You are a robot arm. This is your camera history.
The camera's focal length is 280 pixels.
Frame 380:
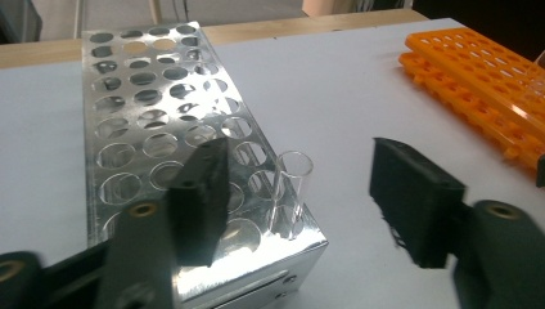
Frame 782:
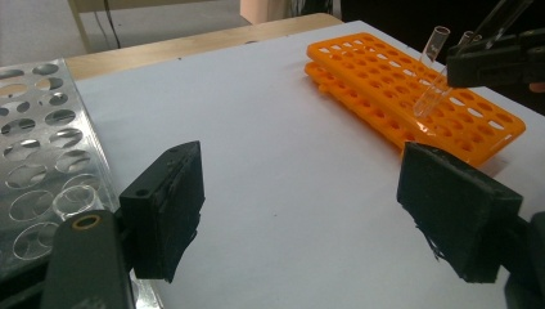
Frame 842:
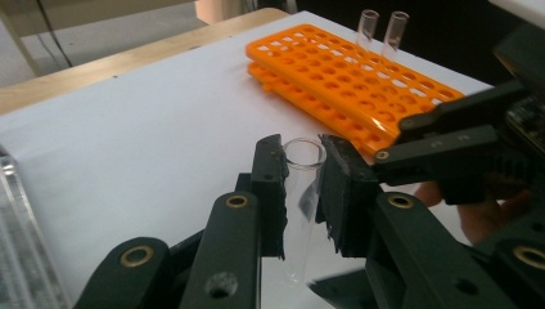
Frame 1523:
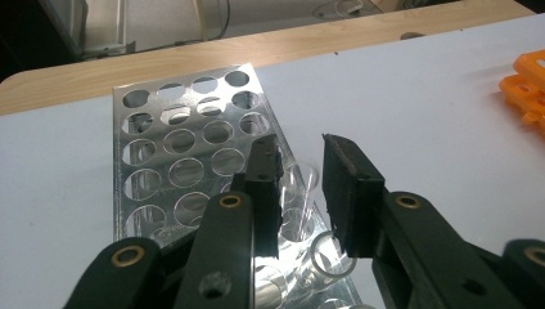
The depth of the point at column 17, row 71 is 107 centimetres.
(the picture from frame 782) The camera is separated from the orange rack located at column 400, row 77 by 35 centimetres.
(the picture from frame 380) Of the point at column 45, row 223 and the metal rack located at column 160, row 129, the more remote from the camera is the point at column 45, row 223.
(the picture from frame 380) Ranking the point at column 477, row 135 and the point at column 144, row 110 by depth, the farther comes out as the point at column 477, row 135.
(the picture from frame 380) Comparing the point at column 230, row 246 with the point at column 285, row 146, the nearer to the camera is the point at column 230, row 246.
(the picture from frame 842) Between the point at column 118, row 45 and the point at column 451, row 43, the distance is 181 centimetres.
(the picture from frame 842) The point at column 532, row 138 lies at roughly 10 centimetres from the camera.
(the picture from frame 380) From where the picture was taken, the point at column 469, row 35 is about 39 centimetres away.
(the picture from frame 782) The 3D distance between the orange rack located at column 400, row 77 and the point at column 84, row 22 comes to 157 centimetres.
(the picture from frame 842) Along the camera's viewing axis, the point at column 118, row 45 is 176 centimetres out.
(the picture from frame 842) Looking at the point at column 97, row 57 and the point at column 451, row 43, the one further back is the point at column 97, row 57.
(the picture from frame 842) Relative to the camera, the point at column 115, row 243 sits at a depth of 22 centimetres.
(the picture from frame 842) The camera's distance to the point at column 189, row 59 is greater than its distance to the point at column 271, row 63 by 8 centimetres.
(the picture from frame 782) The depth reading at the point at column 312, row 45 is 37 centimetres.
